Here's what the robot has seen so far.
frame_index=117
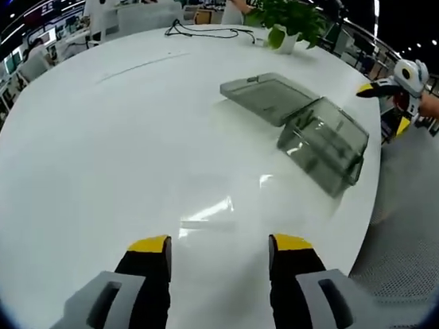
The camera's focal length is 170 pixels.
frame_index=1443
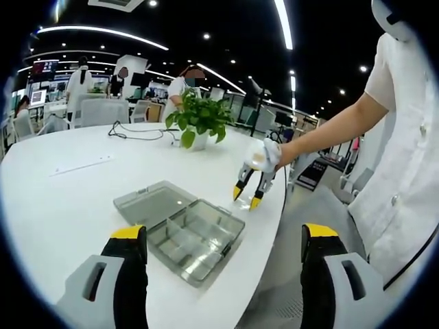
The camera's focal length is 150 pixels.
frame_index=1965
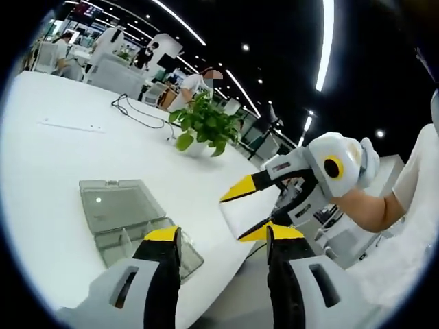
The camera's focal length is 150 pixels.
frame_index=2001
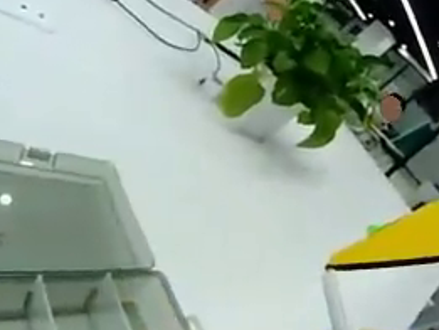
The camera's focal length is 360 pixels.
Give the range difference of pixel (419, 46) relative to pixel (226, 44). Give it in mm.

About 3643 millimeters.

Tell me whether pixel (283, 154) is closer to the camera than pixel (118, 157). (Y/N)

N.

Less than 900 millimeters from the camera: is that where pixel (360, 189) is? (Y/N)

N.

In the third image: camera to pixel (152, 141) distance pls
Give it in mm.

Estimated at 567 millimeters.

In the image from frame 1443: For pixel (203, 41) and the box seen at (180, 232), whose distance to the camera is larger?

That would be pixel (203, 41).

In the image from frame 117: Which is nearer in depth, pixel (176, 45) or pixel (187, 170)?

Pixel (187, 170), by the look of it.

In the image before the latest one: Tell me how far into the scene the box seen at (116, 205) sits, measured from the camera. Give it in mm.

It's roughly 212 millimeters from the lens.

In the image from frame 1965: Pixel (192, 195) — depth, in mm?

I'd say 462 millimeters.

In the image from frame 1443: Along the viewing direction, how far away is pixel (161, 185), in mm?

349 millimeters or so.

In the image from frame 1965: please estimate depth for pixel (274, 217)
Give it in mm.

Maybe 159 millimeters.

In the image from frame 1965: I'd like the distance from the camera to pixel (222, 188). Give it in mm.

Maybe 660 millimeters.

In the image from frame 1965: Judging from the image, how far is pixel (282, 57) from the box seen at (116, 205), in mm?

It comes to 3782 millimeters.

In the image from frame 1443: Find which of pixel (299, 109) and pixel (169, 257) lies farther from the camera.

pixel (299, 109)

